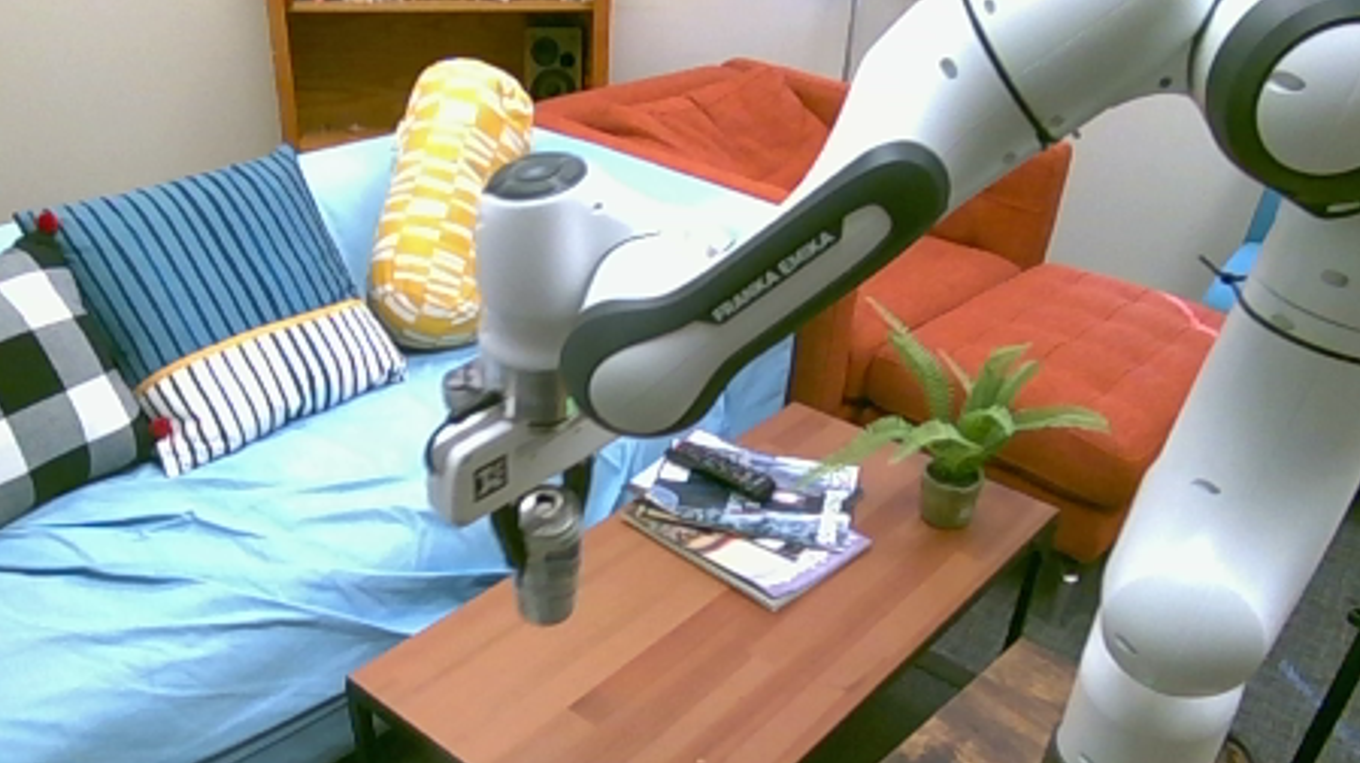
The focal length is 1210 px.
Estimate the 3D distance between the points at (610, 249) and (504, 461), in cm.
18.9
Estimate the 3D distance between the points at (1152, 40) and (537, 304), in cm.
39.7
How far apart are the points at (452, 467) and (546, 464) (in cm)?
9.1
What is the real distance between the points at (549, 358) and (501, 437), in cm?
7.6
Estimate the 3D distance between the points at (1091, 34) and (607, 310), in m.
0.30
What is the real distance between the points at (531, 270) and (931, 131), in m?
0.27
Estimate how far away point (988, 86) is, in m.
0.66
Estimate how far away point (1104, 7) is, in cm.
61.5
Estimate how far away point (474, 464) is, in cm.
89.8
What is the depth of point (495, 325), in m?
0.87
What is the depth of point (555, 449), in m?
0.96
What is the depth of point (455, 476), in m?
0.90
